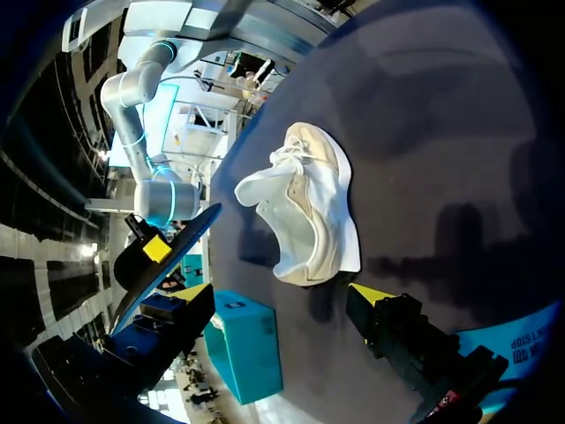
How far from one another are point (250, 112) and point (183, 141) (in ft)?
5.77

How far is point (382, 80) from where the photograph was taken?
0.699ft

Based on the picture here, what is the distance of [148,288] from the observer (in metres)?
0.13

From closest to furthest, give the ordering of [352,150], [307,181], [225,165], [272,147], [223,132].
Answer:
[307,181], [352,150], [272,147], [225,165], [223,132]

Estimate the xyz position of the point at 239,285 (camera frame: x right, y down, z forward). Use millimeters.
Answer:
(-149, 250, 632)

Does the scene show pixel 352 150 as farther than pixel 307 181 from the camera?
Yes

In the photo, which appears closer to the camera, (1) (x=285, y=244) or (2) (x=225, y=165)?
(1) (x=285, y=244)

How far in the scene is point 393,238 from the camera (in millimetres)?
216

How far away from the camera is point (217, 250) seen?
0.88 meters

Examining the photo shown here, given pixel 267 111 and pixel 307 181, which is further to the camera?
pixel 267 111

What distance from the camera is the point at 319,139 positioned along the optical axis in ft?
0.92

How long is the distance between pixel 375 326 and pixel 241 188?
0.21 meters

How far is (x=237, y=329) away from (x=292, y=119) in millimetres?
521

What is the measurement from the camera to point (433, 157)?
0.548 ft

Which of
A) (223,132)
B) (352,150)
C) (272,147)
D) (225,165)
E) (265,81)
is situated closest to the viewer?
(352,150)

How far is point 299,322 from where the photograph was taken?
0.36 metres

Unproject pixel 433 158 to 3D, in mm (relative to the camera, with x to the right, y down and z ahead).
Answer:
(191, -72, 166)

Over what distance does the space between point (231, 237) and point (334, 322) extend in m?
0.53

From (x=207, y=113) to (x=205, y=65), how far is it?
1.11m

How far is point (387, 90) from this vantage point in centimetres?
21.0

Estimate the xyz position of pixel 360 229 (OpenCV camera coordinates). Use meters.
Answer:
(0.119, 0.019, 0.261)

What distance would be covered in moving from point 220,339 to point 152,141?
6.554ft

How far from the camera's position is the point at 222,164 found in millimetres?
902
